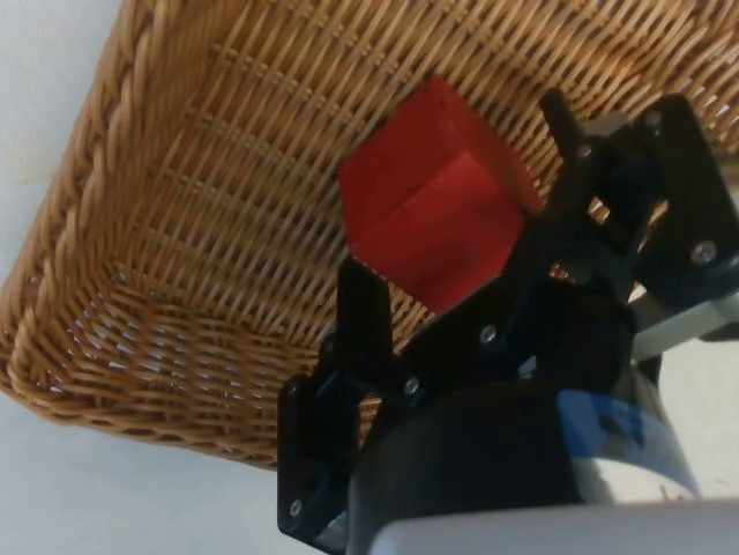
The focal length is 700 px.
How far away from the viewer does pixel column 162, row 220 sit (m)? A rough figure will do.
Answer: Approximately 0.27 m.
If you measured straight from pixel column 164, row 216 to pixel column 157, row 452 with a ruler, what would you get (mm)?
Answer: About 177 mm, straight-line.
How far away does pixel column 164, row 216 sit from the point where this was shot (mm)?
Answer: Close to 272 mm.
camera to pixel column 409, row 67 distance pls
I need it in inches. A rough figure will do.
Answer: Approximately 9 in.
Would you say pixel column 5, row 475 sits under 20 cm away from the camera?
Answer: No.
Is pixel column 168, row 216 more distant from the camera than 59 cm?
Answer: No.
